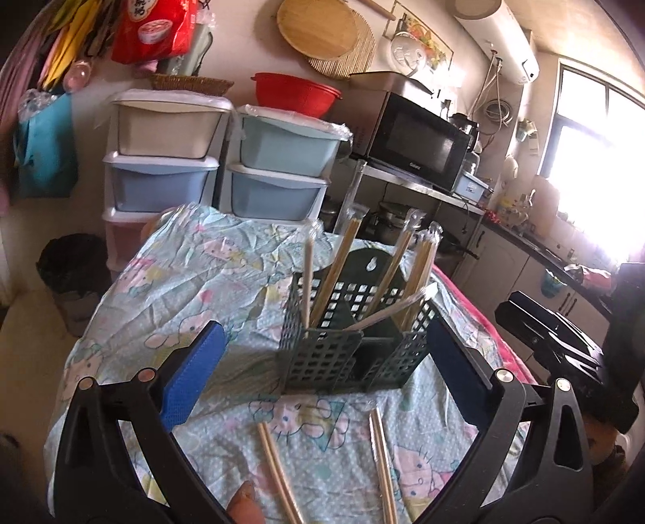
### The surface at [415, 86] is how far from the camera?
0.70 m

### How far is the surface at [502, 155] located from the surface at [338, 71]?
1.45 m

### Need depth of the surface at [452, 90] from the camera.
1.21 m

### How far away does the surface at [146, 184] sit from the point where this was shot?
0.52 m

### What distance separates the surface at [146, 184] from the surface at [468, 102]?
1.96 m

